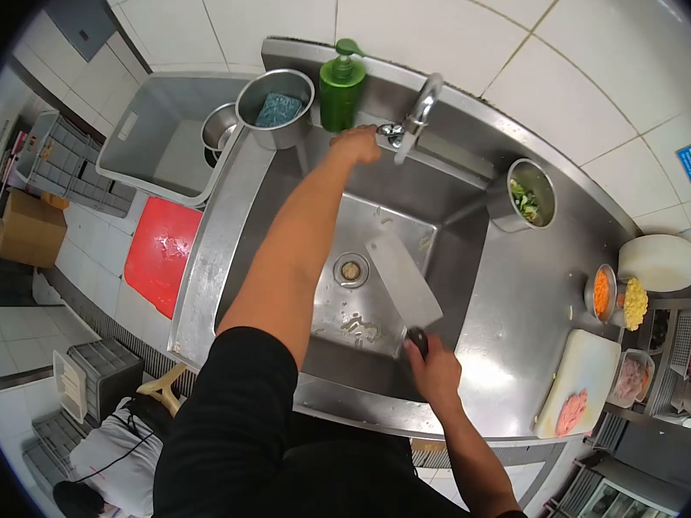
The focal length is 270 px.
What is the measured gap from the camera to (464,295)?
550mm

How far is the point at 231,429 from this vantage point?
5.79 inches

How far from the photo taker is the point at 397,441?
511 millimetres

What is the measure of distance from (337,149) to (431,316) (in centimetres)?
33.7

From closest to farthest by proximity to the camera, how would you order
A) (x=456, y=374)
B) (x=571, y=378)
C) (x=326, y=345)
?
(x=456, y=374)
(x=571, y=378)
(x=326, y=345)

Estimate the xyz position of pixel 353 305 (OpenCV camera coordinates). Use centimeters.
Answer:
(2.6, 15.6, 88.2)

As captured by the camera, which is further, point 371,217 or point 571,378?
point 371,217

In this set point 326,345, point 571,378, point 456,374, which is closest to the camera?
point 456,374

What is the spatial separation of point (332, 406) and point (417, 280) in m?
0.314

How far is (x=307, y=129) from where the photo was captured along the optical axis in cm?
55.2

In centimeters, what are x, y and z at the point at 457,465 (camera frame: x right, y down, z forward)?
(17.9, 34.4, 30.8)

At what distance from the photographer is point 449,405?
1.154 ft

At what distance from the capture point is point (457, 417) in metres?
0.339

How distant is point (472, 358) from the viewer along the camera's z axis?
1.680 ft

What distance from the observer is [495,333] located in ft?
1.697

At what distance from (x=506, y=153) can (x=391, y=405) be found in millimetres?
624

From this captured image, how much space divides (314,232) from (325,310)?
601mm

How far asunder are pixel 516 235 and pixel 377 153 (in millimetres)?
393

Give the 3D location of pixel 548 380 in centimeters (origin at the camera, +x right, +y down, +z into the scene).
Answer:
(55.4, 33.9, 51.0)

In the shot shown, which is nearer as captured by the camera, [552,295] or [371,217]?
[552,295]

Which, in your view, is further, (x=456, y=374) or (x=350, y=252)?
(x=350, y=252)

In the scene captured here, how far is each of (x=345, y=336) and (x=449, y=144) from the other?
659 mm

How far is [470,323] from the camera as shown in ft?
1.698
